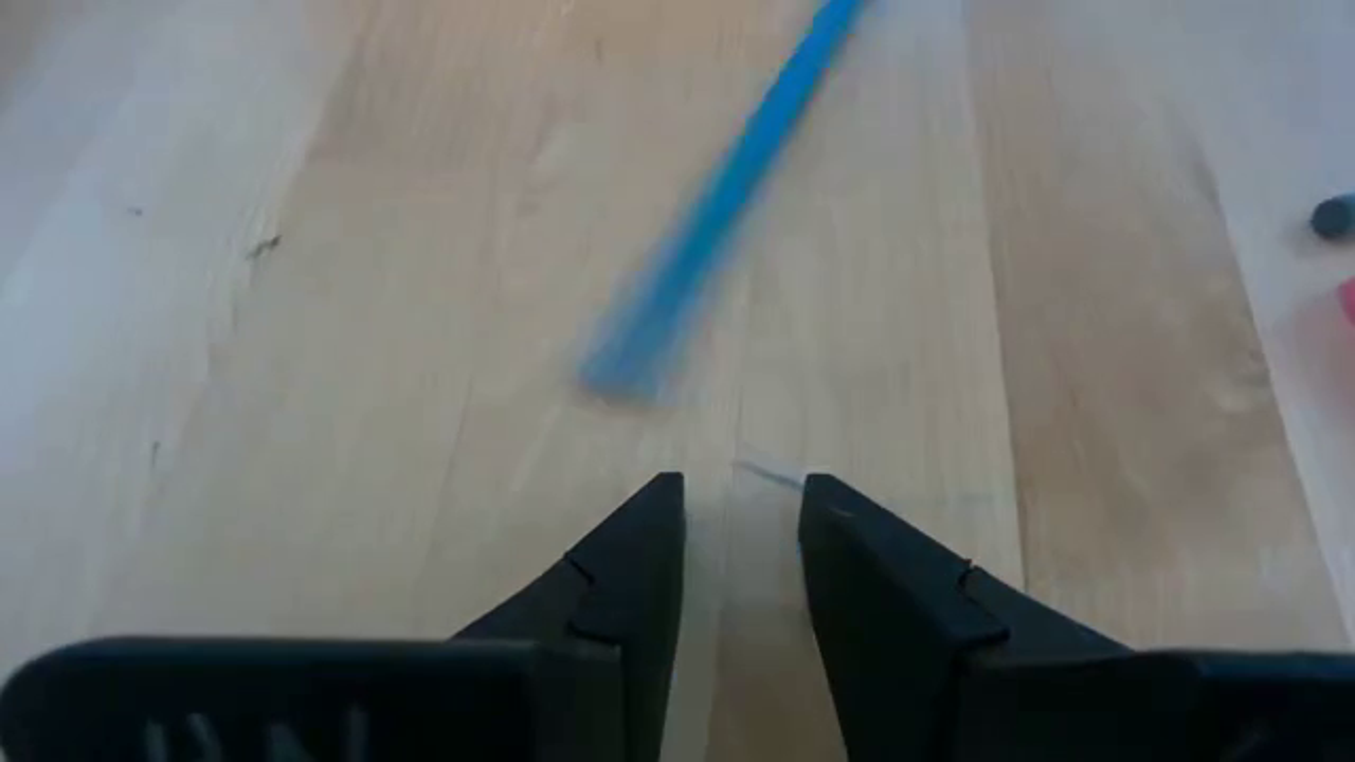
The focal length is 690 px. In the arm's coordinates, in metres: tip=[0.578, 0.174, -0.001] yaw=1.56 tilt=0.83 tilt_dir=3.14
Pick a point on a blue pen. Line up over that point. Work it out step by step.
Blue pen: pixel (720, 191)
Going straight down, the gripper lands at: (747, 507)
Offset right in the picture: about -0.003 m
Offset up in the picture: about 0.061 m
Picture right, in the arm's axes = (cos(yaw), sin(yaw)) = (cos(1.56), sin(1.56)) = (0.011, 1.000)
Picture up, in the arm's axes = (-sin(yaw), cos(yaw)) = (-1.000, 0.011)
Move = offset right * picture right + offset up * picture up = -0.003 * (0.011, 1.000) + 0.061 * (-1.000, 0.011) = (-0.061, -0.002) m
Goal = tip + move = (0.578, 0.174) + (-0.061, -0.002) = (0.517, 0.172) m
Length of the move = sqrt((-0.061)^2 + (-0.002)^2) = 0.061 m
Lined up already (within 0.02 m)? 0.061 >= 0.02, so no
